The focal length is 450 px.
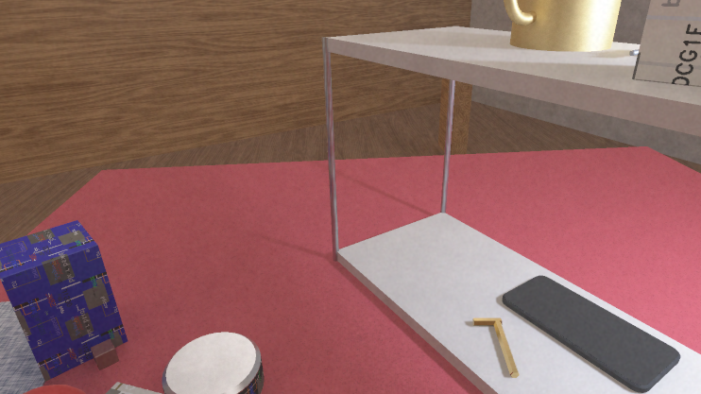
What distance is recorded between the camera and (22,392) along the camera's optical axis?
0.427 m

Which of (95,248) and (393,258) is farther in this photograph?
(393,258)

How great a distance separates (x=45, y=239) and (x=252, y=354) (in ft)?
0.752

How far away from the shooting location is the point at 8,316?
0.525m

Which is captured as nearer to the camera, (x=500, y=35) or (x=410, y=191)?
(x=500, y=35)

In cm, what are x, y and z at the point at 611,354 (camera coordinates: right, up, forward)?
(24.5, -14.8, 41.4)

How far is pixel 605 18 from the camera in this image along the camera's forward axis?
1.169ft

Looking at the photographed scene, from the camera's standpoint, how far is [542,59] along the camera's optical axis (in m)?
0.335

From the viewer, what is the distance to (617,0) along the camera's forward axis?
356 mm

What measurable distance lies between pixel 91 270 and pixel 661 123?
467 mm

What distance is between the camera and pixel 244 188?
831mm

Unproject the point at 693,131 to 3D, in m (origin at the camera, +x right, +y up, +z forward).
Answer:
(0.167, 0.032, 0.212)

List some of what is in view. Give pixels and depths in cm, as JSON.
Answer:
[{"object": "can", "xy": [215, 377], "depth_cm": 39.2}, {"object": "cube", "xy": [104, 354], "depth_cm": 44.7}, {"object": "box", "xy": [59, 295], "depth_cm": 42.1}, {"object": "phone", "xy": [593, 333], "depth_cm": 44.0}]

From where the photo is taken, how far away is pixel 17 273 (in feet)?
1.288

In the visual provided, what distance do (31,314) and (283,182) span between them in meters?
0.485

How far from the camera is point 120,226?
71.4cm

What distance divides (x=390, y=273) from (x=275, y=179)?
0.389 meters
